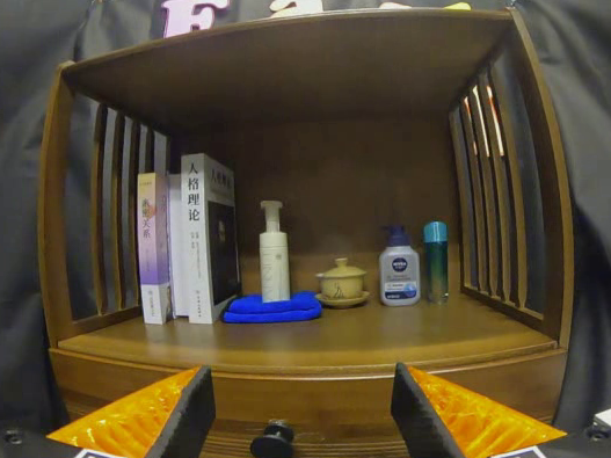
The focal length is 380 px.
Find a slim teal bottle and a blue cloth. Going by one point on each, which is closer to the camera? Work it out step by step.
Slim teal bottle: pixel (436, 260), depth ≈ 54.6 cm
Blue cloth: pixel (251, 309), depth ≈ 49.2 cm
Compare the depths: 49.2 < 54.6
Answer: blue cloth
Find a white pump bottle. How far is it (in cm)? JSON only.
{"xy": [271, 239], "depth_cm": 56.7}
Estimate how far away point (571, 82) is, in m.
0.939
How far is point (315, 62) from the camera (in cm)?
43.0
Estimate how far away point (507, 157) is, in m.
0.384
